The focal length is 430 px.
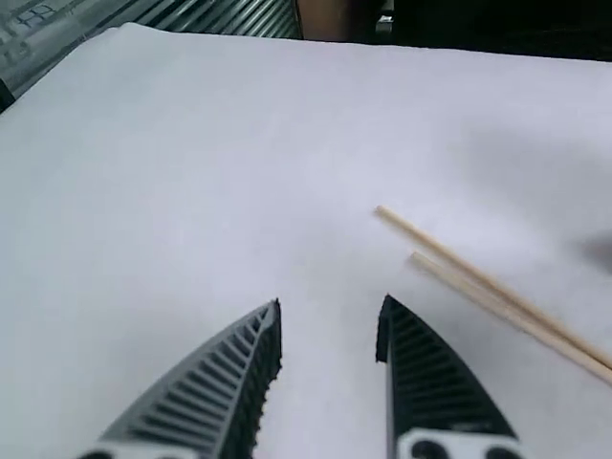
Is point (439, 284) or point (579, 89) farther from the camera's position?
point (579, 89)

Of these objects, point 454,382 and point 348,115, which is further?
point 348,115

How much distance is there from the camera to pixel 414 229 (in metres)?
0.28

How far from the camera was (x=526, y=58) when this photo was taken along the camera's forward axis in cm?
40.2

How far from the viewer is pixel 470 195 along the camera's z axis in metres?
0.30

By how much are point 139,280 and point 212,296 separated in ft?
0.18

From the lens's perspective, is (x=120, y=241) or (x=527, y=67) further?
(x=527, y=67)

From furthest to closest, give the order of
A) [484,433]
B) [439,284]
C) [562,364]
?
[439,284]
[562,364]
[484,433]

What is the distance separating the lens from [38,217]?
0.34 m

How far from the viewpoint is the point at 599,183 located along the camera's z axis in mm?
294

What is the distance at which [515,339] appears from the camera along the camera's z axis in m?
0.23

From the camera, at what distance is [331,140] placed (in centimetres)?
35.7

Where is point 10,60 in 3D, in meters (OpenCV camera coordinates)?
(-0.335, -0.190, 0.487)

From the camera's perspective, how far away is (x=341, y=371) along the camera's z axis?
23.0 centimetres

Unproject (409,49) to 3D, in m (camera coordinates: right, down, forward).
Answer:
(0.105, -0.182, 0.439)

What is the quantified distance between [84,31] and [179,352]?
500 millimetres

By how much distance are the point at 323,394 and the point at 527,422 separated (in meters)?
0.10

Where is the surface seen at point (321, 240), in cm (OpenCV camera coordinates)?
(1.0, 0.8, 28.9)

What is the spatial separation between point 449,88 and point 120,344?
0.33 meters

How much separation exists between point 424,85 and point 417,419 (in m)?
0.36

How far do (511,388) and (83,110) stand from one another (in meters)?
0.44

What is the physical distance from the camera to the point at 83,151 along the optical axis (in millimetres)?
385

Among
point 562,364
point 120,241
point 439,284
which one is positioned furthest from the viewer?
point 120,241
